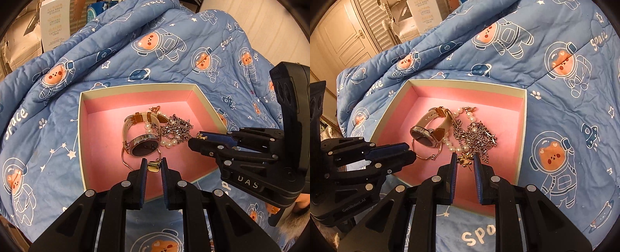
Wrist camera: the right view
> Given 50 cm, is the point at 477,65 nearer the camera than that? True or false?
True
